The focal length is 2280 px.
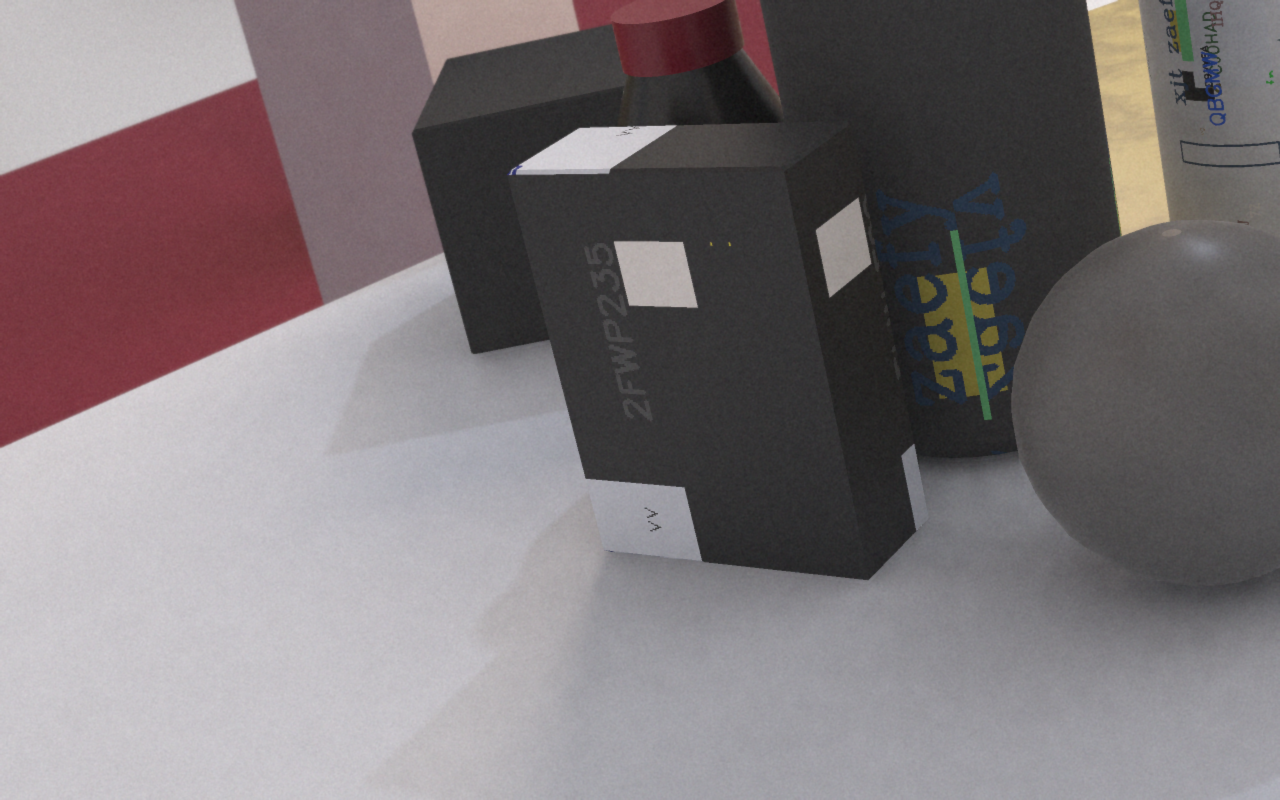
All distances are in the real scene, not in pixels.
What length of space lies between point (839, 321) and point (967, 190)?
4.9cm

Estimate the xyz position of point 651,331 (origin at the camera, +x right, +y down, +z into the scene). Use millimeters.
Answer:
(2, -15, 490)

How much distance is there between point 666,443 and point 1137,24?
1.300ft

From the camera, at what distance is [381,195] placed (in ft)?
6.34

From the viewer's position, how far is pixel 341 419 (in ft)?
2.12

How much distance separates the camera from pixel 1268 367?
41.3cm

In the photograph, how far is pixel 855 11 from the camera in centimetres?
48.6

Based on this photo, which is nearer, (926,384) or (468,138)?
(926,384)

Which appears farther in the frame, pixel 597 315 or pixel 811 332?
pixel 597 315

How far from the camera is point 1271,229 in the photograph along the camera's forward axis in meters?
0.56

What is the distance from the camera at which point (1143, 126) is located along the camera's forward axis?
72.0cm

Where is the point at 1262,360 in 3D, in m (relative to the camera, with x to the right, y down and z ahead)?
(0.113, -0.007, 0.413)

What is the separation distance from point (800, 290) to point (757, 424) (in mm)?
36

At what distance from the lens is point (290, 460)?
2.050 ft

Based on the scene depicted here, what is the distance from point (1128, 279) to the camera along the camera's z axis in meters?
0.43

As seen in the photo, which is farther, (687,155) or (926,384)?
(926,384)

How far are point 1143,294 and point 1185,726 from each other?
3.12 inches
